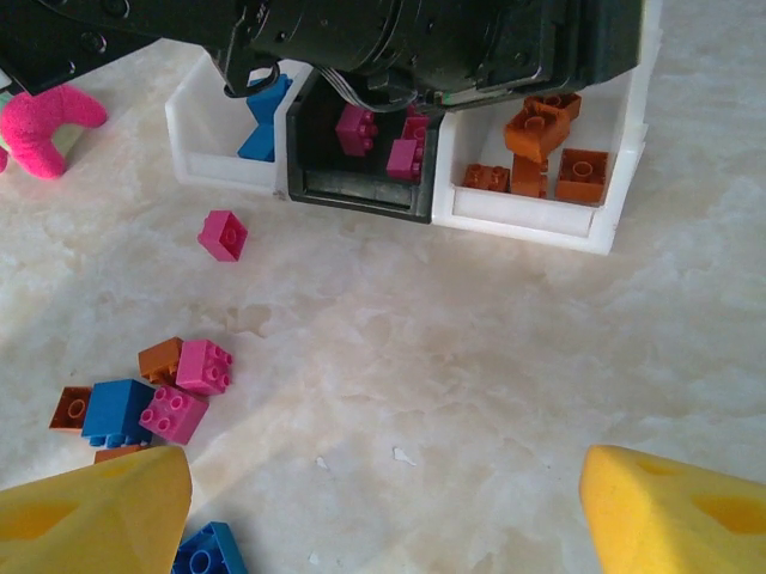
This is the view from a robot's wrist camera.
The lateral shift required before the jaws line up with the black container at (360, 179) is 1.6 centimetres to the left.
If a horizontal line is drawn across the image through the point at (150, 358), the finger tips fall below it.
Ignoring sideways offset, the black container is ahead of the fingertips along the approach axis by 28.4 centimetres.
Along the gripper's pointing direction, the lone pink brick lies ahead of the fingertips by 29.8 centimetres.
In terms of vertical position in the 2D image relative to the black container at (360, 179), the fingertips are further down.
